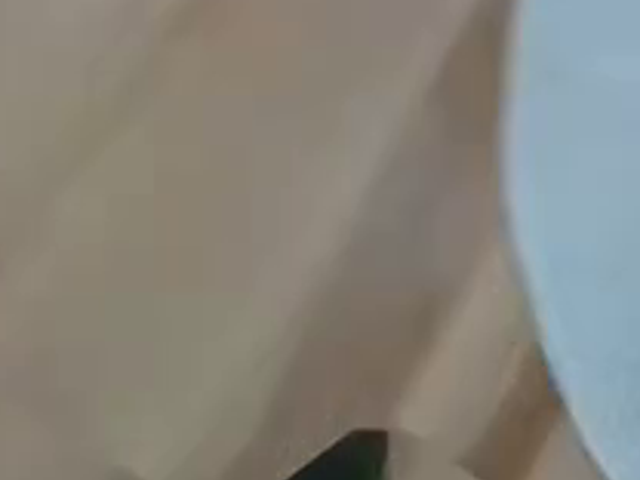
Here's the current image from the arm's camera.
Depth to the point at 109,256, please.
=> 0.276m.
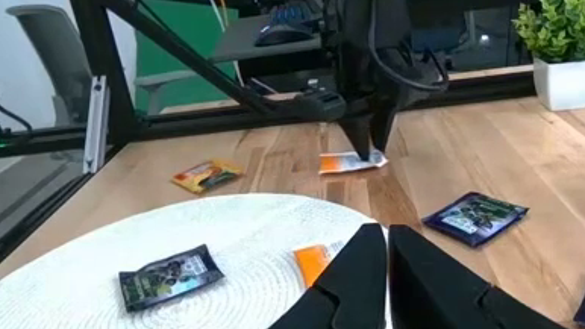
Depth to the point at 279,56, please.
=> 1.021m.
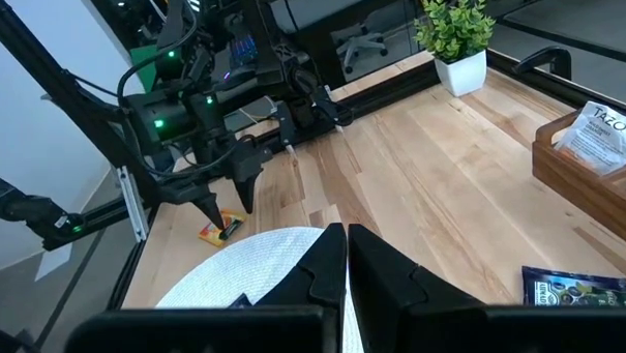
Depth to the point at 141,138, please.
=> 0.416m.
